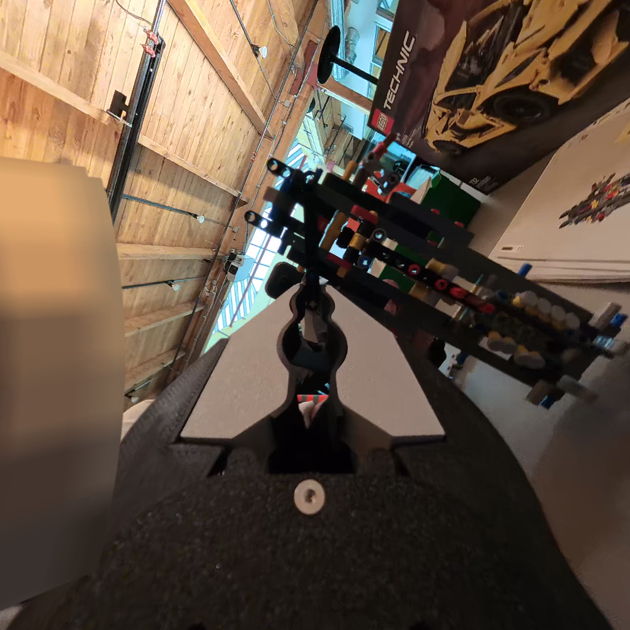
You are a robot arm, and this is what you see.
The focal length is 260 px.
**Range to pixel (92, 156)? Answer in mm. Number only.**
2488

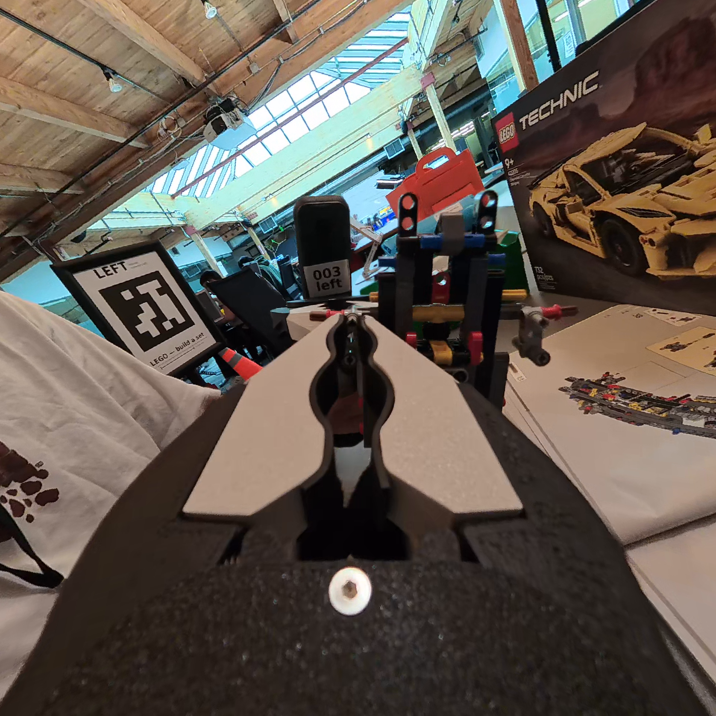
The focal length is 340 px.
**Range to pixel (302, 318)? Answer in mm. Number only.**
196

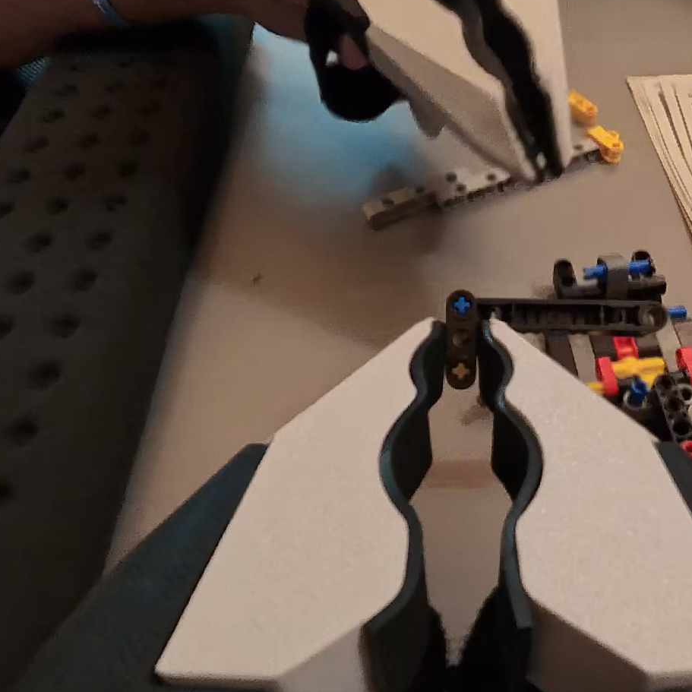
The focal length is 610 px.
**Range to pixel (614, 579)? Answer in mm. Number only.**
66

